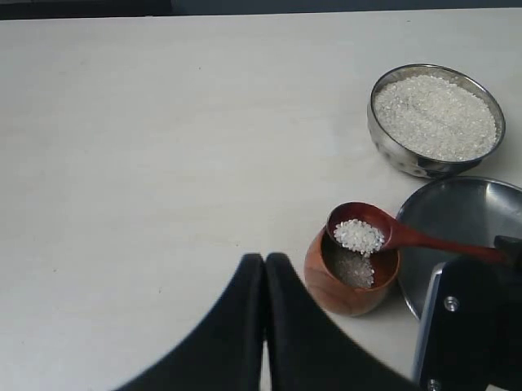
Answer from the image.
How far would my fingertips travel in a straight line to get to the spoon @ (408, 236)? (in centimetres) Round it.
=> Around 24 cm
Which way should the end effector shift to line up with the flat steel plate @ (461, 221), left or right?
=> Right
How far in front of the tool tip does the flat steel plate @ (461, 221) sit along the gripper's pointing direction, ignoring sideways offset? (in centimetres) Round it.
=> Around 28 cm
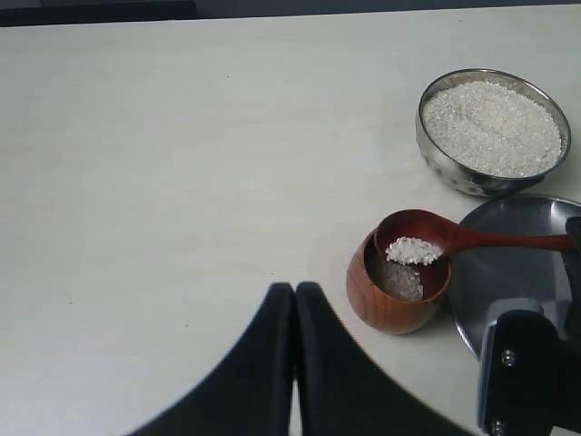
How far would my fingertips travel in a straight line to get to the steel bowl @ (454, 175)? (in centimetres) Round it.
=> Around 33 cm
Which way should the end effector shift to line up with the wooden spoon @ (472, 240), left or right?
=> Right
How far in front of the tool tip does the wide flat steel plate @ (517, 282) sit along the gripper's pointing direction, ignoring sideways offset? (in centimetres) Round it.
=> Around 25 cm
